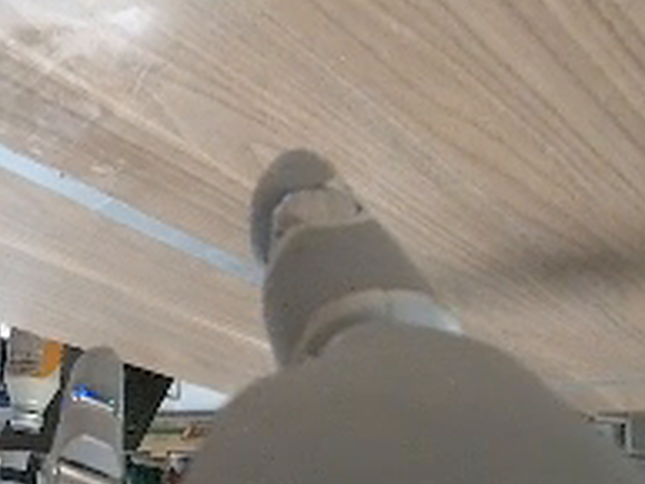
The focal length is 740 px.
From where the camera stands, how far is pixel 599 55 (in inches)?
11.50

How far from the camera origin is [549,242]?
432mm

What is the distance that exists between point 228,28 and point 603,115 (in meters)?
0.145

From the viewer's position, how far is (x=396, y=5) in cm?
26.3

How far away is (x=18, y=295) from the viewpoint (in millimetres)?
527

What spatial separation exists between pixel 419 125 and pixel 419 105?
14mm

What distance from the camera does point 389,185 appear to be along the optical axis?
37.5cm

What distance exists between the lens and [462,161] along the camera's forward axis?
356 millimetres

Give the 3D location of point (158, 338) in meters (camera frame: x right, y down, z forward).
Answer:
(-0.141, 0.076, 0.629)

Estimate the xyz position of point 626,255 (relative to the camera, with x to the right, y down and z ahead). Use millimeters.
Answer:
(146, 11, 447)

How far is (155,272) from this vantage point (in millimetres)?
480

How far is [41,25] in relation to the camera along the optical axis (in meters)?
0.259

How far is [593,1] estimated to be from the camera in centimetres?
26.9

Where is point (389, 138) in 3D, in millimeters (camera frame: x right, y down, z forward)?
(23, -38, 337)
